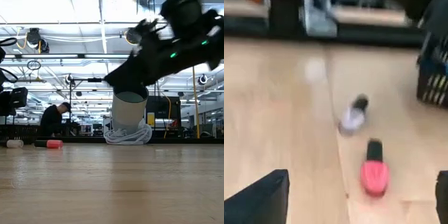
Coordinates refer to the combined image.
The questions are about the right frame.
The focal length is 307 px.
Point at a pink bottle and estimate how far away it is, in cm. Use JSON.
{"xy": [373, 176], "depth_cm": 26.8}
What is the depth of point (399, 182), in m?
0.285
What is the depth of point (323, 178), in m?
0.278
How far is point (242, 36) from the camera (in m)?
0.477
